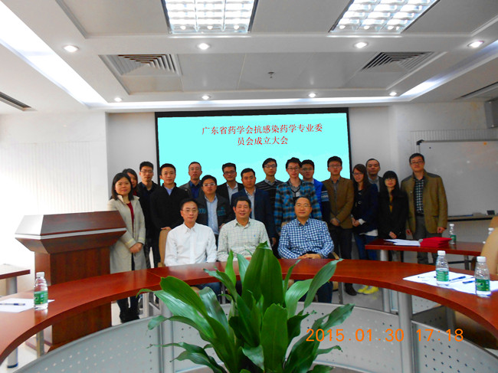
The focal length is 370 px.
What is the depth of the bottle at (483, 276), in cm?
168.0
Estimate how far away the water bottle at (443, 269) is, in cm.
186.0
